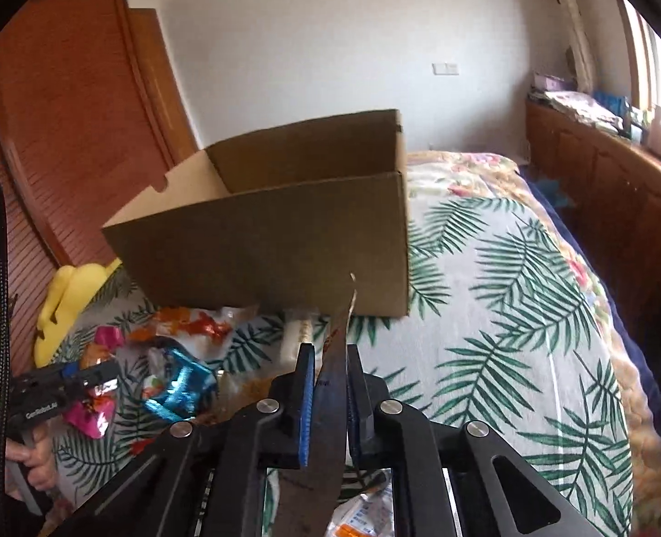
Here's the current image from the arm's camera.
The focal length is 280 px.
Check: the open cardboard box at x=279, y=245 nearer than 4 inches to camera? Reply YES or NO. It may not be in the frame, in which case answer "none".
NO
